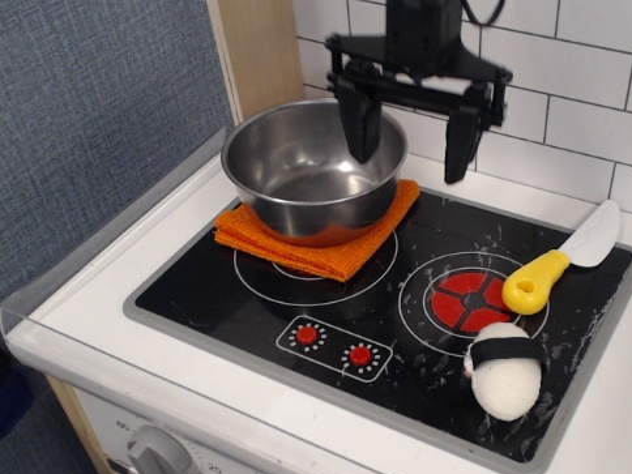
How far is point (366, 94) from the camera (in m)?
0.433
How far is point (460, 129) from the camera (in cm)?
42.2
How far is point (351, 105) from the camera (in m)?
0.437
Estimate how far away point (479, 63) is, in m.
0.418
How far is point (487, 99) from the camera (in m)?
0.422
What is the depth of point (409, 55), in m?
0.408
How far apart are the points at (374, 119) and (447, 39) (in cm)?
6.8
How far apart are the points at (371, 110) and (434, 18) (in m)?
0.079
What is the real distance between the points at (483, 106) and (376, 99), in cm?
6.2
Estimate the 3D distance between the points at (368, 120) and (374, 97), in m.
0.017
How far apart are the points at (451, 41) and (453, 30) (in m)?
0.006
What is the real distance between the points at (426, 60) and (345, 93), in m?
0.052
